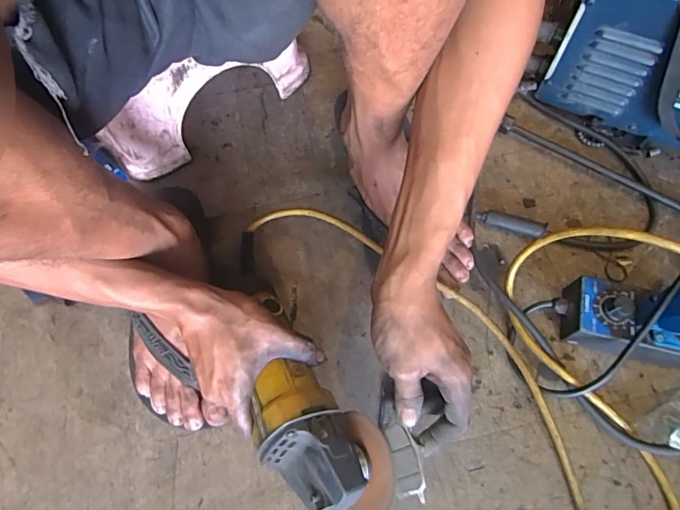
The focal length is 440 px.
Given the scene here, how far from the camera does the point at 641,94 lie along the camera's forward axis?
513 mm

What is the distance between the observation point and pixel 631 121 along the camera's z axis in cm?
54.7

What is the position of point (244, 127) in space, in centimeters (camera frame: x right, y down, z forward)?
(-12.8, -17.1, 59.1)

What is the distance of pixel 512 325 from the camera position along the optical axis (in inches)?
18.18

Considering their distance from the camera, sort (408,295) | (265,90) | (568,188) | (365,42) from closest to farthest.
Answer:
(365,42) → (408,295) → (568,188) → (265,90)

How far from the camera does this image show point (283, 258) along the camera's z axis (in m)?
0.51

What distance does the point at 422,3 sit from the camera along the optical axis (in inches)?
8.92

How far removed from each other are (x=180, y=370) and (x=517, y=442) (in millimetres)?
327

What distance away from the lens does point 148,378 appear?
42.2 centimetres

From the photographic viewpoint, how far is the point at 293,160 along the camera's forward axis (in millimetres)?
564

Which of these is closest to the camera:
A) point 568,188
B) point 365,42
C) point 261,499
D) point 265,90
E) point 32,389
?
point 365,42

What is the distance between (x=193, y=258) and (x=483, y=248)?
0.32 metres

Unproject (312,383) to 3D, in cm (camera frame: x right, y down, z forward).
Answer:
(-2.3, 10.7, 37.0)

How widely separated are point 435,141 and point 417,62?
5.6 cm

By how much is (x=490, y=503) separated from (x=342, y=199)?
0.35 m

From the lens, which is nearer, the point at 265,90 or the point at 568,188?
the point at 568,188

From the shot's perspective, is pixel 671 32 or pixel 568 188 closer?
pixel 671 32

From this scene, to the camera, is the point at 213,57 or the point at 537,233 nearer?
the point at 213,57

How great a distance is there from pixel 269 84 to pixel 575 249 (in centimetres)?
44.7

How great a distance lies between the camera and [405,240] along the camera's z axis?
0.33 m

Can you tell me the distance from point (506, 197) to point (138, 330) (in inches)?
17.17

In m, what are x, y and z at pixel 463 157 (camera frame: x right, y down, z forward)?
(0.087, -0.069, 0.312)

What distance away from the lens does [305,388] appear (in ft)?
1.18
